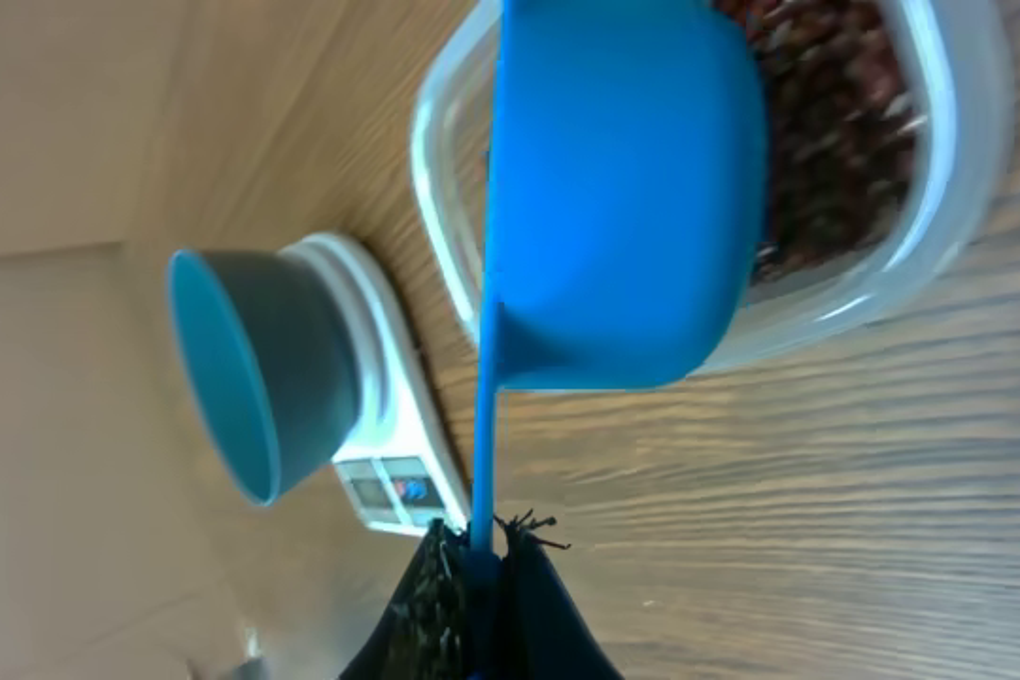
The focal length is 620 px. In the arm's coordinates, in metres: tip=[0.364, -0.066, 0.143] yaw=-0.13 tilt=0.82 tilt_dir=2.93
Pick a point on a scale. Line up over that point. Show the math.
Scale: at (393, 461)
Where the gripper would land: (856, 327)
Offset right in the image: about -0.256 m
Offset up in the image: about -0.165 m
Image right, in the arm's axes = (cos(yaw), sin(yaw)) = (cos(-0.13), sin(-0.13)) = (0.992, -0.130)
Image up, in the arm's axes = (-sin(yaw), cos(yaw)) = (0.130, 0.992)
Move = offset right * image right + offset up * image up = -0.256 * (0.992, -0.130) + (-0.165) * (0.130, 0.992) = (-0.275, -0.130) m
Goal = tip + move = (0.364, -0.066) + (-0.275, -0.130) = (0.089, -0.196) m
Distance to move = sqrt((-0.275)^2 + (-0.130)^2) = 0.304 m
Lined up to begin with (within 0.02 m)? 0.304 >= 0.02, so no
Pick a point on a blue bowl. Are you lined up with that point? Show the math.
Blue bowl: at (263, 337)
Where the gripper would land: (856, 327)
Offset right in the image: about -0.252 m
Offset up in the image: about -0.052 m
Image right, in the arm's axes = (cos(yaw), sin(yaw)) = (cos(-0.13), sin(-0.13)) = (0.992, -0.130)
Image up, in the arm's axes = (-sin(yaw), cos(yaw)) = (0.130, 0.992)
Move = offset right * image right + offset up * image up = -0.252 * (0.992, -0.130) + (-0.052) * (0.130, 0.992) = (-0.257, -0.019) m
Goal = tip + move = (0.364, -0.066) + (-0.257, -0.019) = (0.107, -0.085) m
Distance to move = sqrt((-0.257)^2 + (-0.019)^2) = 0.258 m
Lined up (within 0.02 m)? 0.258 >= 0.02, so no
